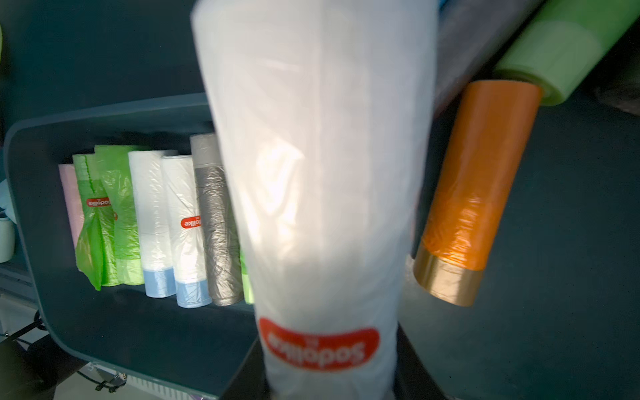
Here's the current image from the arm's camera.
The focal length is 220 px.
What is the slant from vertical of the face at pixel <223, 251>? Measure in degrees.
Approx. 69 deg
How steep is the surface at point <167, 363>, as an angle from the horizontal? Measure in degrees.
Approx. 79 deg
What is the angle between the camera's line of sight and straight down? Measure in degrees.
Approx. 19 deg
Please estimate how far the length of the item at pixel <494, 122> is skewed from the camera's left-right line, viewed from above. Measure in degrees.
Approx. 79 deg
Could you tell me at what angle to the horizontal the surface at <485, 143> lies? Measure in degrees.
Approx. 11 deg
